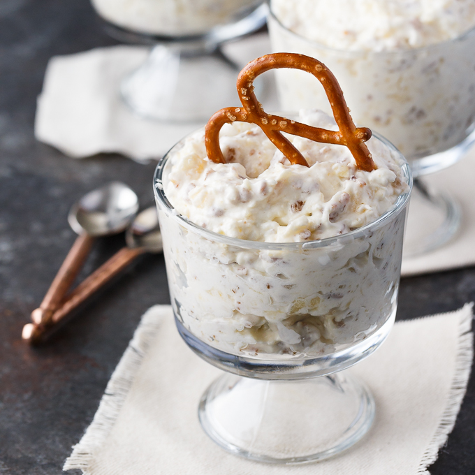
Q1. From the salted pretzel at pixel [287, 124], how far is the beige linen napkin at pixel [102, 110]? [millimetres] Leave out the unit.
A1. 264

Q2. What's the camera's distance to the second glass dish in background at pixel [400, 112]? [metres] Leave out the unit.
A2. 0.440

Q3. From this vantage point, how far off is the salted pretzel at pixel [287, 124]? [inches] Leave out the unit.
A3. 13.6

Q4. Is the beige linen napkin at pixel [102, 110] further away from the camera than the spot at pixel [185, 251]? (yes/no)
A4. Yes

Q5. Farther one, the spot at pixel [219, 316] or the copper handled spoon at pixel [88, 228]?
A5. copper handled spoon at pixel [88, 228]

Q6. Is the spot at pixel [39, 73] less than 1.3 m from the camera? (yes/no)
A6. Yes

